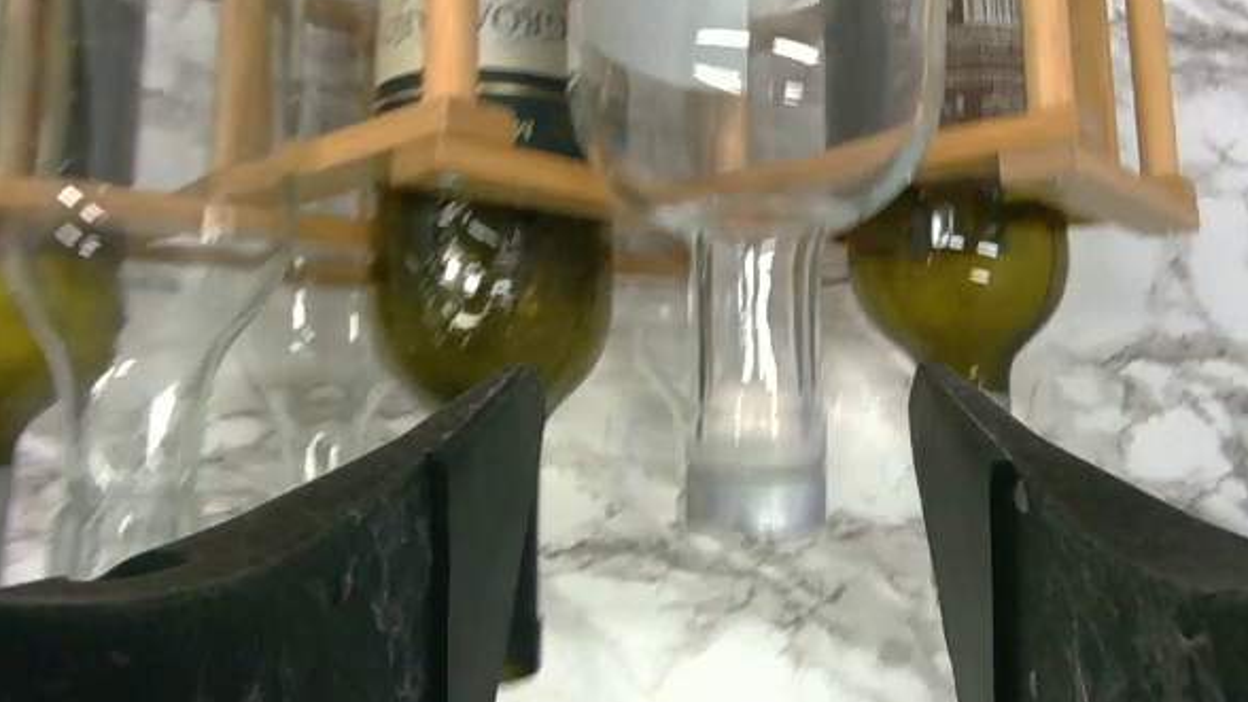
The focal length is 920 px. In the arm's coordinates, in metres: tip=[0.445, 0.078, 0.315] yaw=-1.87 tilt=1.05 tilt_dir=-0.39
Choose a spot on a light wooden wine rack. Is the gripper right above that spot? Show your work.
Light wooden wine rack: pixel (442, 143)
Where the gripper would land: (700, 397)
Offset right in the image: about -0.058 m
Offset up in the image: about 0.057 m
Image right, in the arm's axes = (cos(yaw), sin(yaw)) = (cos(-1.87), sin(-1.87)) = (-0.295, -0.956)
Image up, in the arm's axes = (-sin(yaw), cos(yaw)) = (0.956, -0.295)
Move = offset right * image right + offset up * image up = -0.058 * (-0.295, -0.956) + 0.057 * (0.956, -0.295) = (0.072, 0.039) m
Target = tip + move = (0.445, 0.078) + (0.072, 0.039) = (0.517, 0.117) m
Distance to move = sqrt(0.072^2 + 0.039^2) = 0.082 m
Lined up (within 0.02 m)? 0.082 >= 0.02, so no
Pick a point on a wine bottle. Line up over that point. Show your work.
Wine bottle: pixel (960, 251)
Where the gripper would land: (700, 397)
Offset right in the image: about 0.089 m
Offset up in the image: about 0.048 m
Image right, in the arm's axes = (cos(yaw), sin(yaw)) = (cos(-1.87), sin(-1.87)) = (-0.295, -0.956)
Image up, in the arm's axes = (-sin(yaw), cos(yaw)) = (0.956, -0.295)
Move = offset right * image right + offset up * image up = 0.089 * (-0.295, -0.956) + 0.048 * (0.956, -0.295) = (0.020, -0.099) m
Target = tip + move = (0.445, 0.078) + (0.020, -0.099) = (0.465, -0.021) m
Distance to move = sqrt(0.020^2 + (-0.099)^2) = 0.101 m
Lined up before moving (within 0.02 m)? 0.101 >= 0.02, so no
